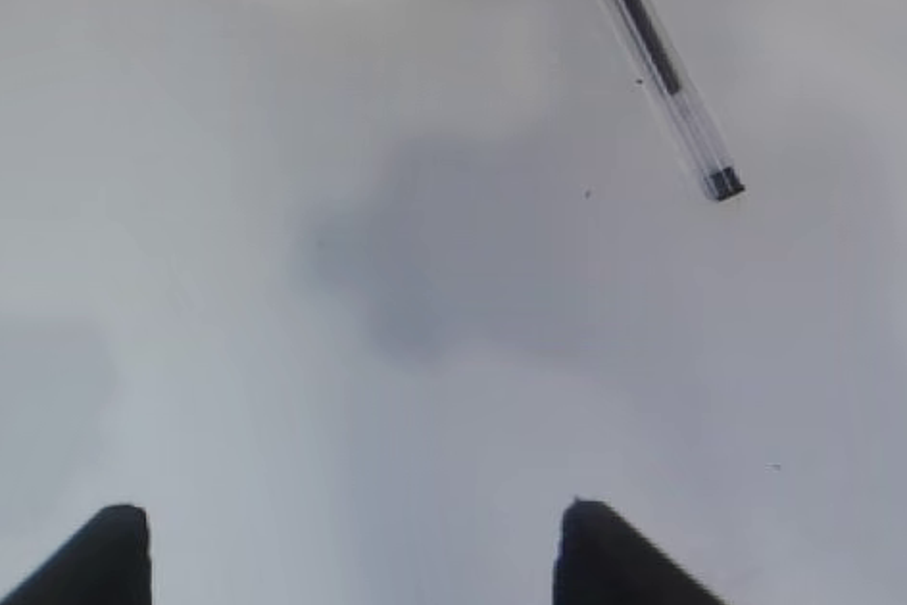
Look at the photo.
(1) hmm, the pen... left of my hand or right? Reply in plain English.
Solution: Right.
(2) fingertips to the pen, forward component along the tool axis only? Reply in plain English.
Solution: 8.0 inches in the pointing direction.
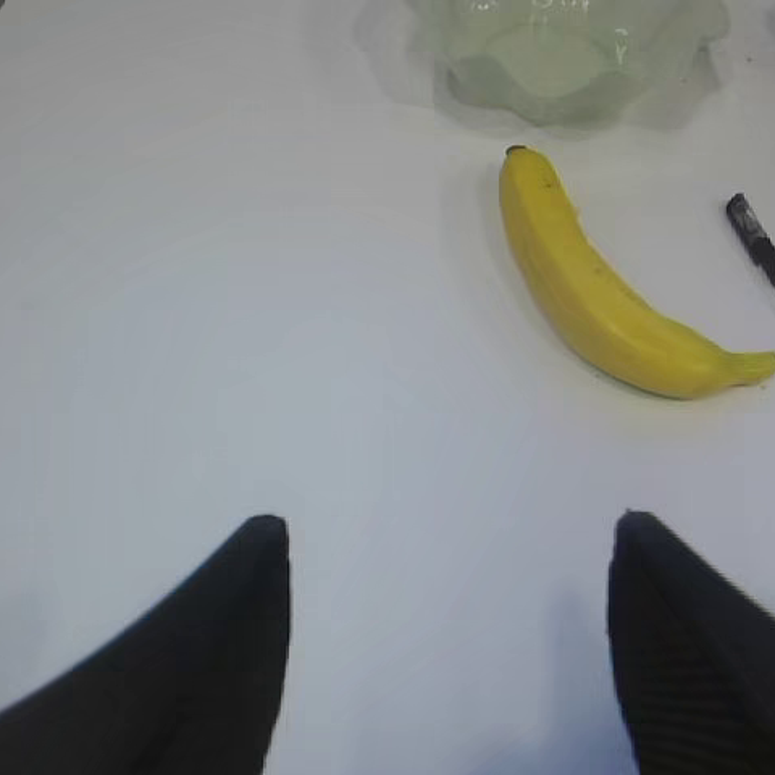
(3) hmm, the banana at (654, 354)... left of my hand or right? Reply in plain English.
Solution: Right.
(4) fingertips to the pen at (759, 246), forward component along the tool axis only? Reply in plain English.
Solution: 13.9 inches in the pointing direction.
